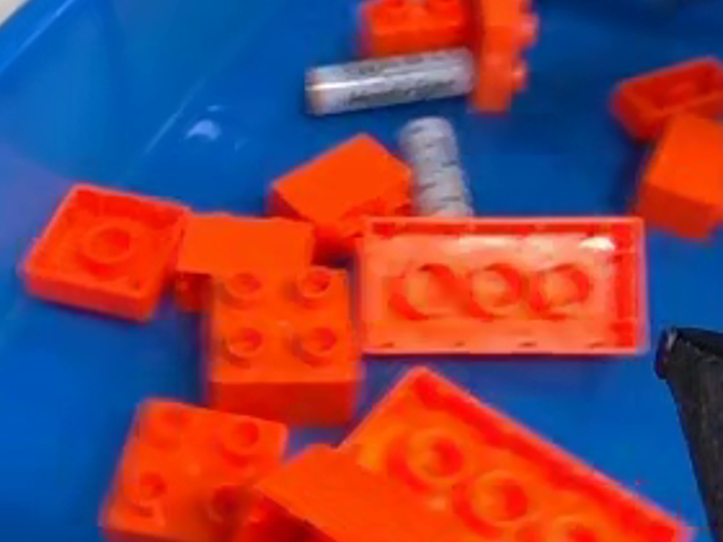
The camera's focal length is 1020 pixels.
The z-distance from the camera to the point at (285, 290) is 22 cm.
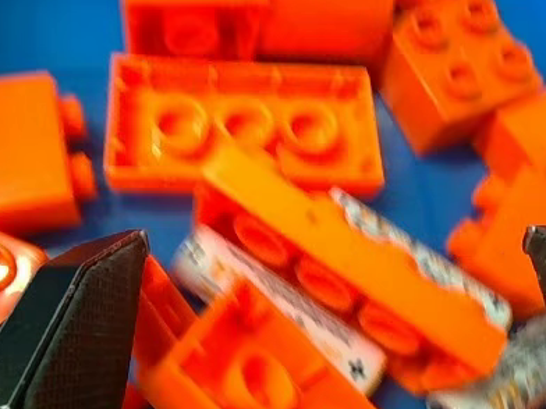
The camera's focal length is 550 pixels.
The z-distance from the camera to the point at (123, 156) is 12 cm.
